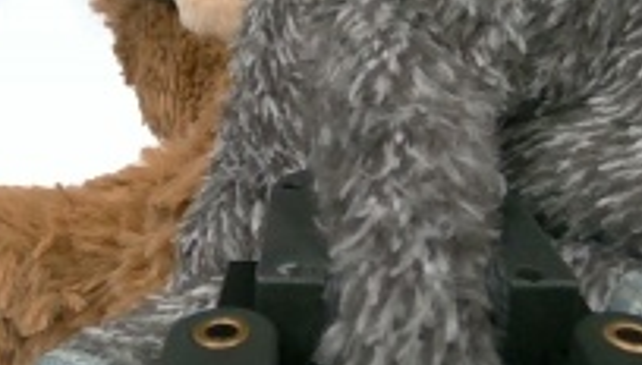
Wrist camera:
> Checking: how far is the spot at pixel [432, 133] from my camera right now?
0.081 metres.
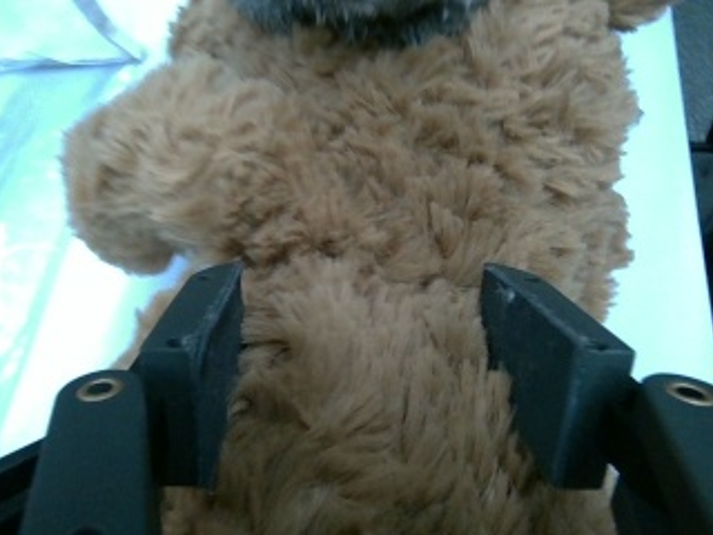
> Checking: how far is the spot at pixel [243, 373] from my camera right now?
0.094 metres.
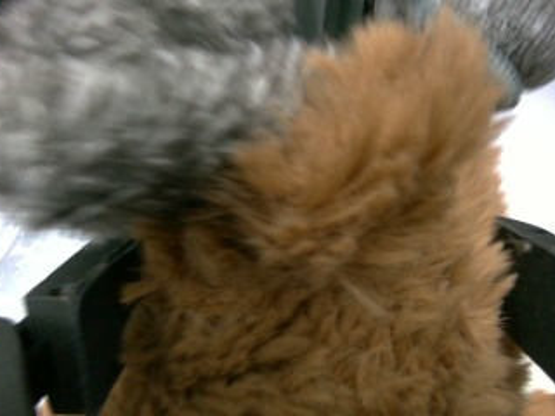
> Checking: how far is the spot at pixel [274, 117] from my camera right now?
0.063 metres.
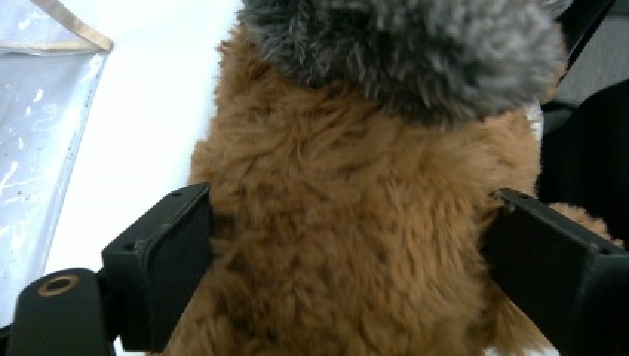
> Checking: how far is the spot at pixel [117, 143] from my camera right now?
0.216 metres.
